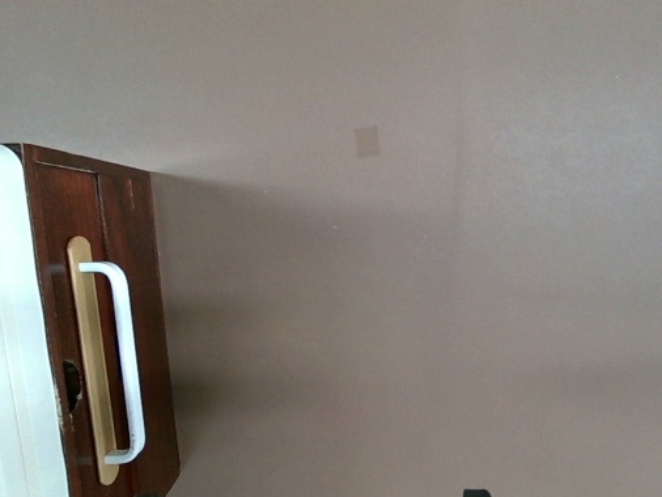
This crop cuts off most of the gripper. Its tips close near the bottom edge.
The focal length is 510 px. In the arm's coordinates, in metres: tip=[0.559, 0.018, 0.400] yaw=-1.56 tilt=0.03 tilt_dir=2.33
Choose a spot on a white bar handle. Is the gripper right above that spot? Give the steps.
White bar handle: at (110, 270)
Spot straight below the gripper: (342, 294)
Gap right in the image ≈ -0.177 m
Gap up in the image ≈ 0.042 m
Image right, in the arm's axes = (cos(yaw), sin(yaw)) = (cos(-1.56), sin(-1.56)) = (0.011, -1.000)
Image up, in the arm's axes = (-sin(yaw), cos(yaw)) = (1.000, 0.011)
Move = gap right × image right + gap up × image up = -0.177 × (0.011, -1.000) + 0.042 × (1.000, 0.011) = (0.040, 0.177) m
Target = tip + move = (0.559, 0.018) + (0.040, 0.177) = (0.599, 0.195) m
Distance to move = √(0.040² + 0.177²) = 0.181 m
Lined up (within 0.02 m)? 0.181 ≥ 0.02, so no
